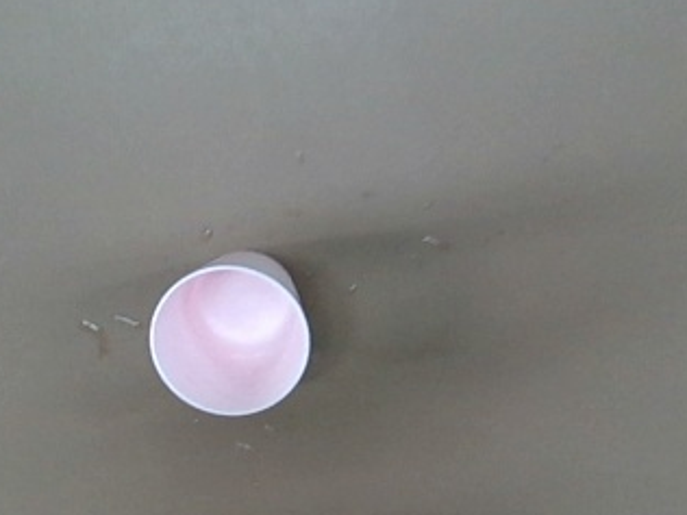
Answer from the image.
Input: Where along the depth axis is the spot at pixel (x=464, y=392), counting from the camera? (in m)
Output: 0.498 meters, roughly.
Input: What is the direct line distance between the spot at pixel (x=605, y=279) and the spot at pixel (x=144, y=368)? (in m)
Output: Just about 0.272 meters.
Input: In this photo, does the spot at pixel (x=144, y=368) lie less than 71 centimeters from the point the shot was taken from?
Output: Yes.
